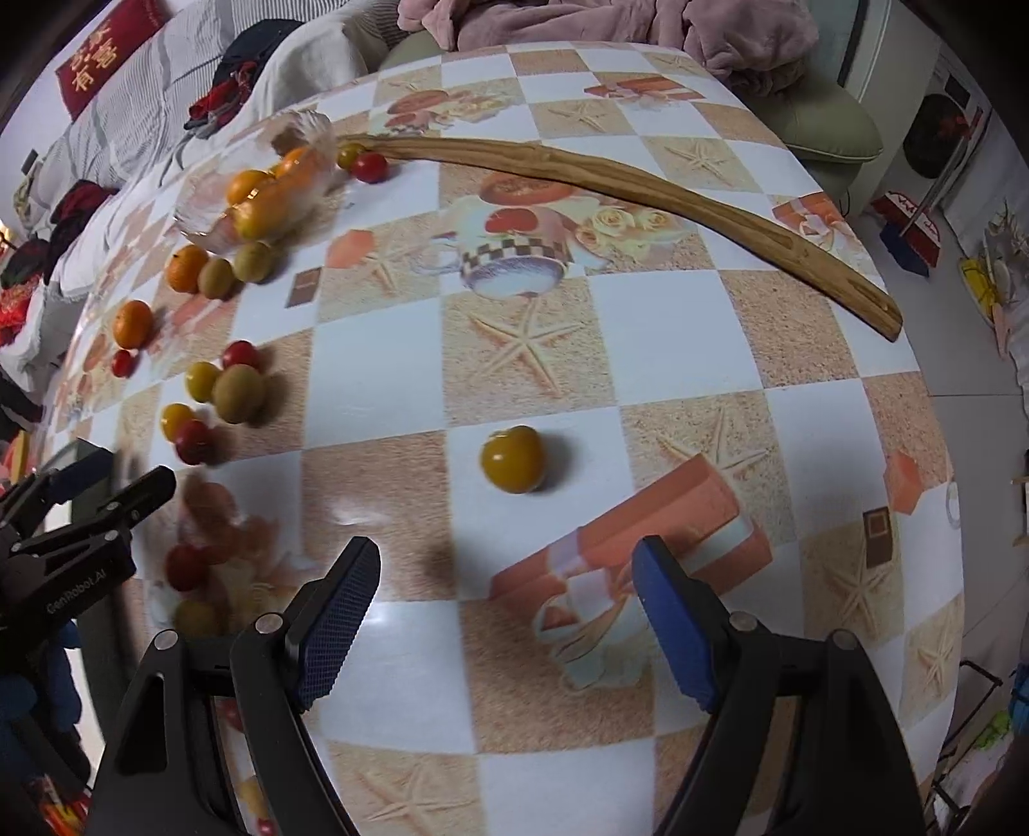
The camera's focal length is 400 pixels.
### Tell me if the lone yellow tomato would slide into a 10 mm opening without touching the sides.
No

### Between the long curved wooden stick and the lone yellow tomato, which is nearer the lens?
The lone yellow tomato

